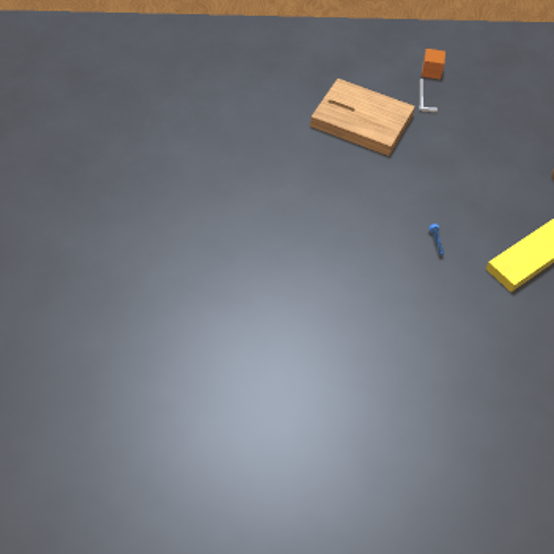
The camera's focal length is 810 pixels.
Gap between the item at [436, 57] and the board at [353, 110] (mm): 60
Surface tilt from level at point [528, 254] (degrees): 0
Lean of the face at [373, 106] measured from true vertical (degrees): 90
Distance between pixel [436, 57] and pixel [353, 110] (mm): 116
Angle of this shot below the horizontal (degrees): 53
